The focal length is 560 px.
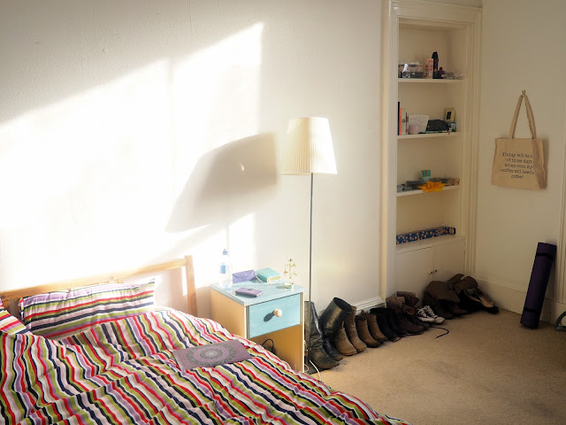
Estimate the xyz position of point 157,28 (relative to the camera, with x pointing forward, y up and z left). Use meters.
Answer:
(2.95, 0.97, 0.66)

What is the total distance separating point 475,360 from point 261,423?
2.01 meters

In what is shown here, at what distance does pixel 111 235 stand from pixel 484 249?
2.99m

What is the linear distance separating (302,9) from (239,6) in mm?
453

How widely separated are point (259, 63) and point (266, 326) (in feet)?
5.00

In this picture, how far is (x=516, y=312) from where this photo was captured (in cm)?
429

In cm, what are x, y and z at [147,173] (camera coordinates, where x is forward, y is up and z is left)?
(300, 21, 73)

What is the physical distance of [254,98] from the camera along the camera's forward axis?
10.9ft

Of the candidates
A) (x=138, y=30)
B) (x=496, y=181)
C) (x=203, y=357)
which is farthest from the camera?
(x=496, y=181)

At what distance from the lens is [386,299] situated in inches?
160

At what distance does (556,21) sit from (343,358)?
2.70 m

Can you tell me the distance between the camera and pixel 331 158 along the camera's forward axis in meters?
3.21

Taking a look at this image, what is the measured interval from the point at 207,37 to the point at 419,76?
185cm

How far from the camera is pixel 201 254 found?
3234 mm

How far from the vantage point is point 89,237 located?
286 centimetres

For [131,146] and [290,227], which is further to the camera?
[290,227]

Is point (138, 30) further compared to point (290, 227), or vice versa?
point (290, 227)

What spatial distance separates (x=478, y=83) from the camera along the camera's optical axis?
439 centimetres

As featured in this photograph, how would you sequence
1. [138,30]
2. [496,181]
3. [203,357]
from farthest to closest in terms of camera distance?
[496,181], [138,30], [203,357]

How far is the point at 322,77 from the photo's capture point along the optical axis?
3576 mm

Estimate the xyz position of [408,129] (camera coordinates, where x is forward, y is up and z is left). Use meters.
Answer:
(4.23, 0.62, -0.95)

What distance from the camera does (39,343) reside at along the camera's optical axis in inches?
91.1

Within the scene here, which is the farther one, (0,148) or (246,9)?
(246,9)
